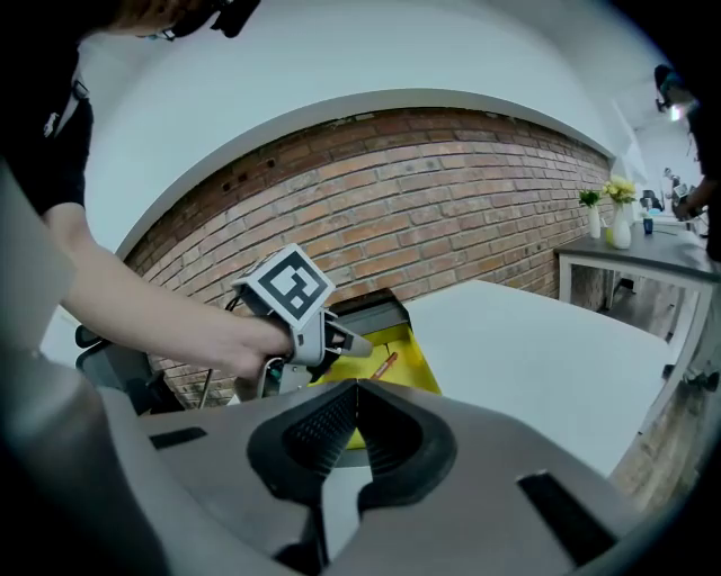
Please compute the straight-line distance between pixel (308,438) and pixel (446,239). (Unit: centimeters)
64.9 cm
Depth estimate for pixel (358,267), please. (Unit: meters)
0.562 m
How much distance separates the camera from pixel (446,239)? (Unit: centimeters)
55.4 cm
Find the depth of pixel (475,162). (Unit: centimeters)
49.3 cm
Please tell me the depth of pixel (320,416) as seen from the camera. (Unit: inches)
2.7 in
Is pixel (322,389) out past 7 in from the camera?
no
